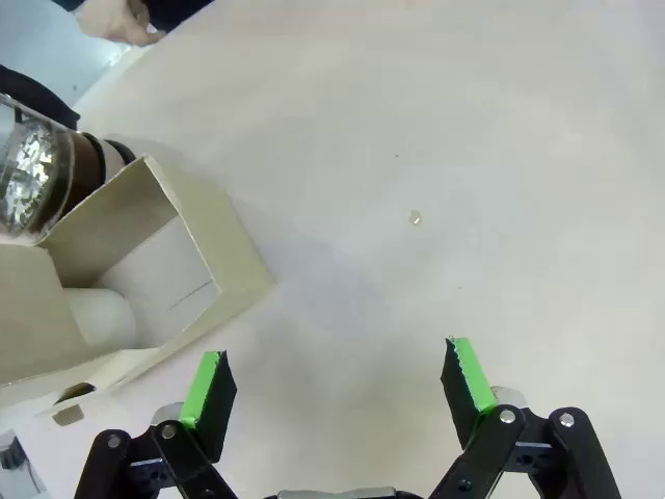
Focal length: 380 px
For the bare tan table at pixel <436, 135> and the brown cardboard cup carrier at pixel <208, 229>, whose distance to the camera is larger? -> I think the bare tan table.
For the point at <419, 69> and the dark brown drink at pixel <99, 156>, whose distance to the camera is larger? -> I think the point at <419, 69>.
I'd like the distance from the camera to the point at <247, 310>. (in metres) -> I'd estimate 0.246 metres.
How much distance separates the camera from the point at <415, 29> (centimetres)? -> That's 24.6 centimetres.
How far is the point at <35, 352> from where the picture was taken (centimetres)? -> The camera is 12.7 centimetres from the point at <35, 352>.
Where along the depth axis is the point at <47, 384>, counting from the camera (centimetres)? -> Its depth is about 12.3 centimetres.
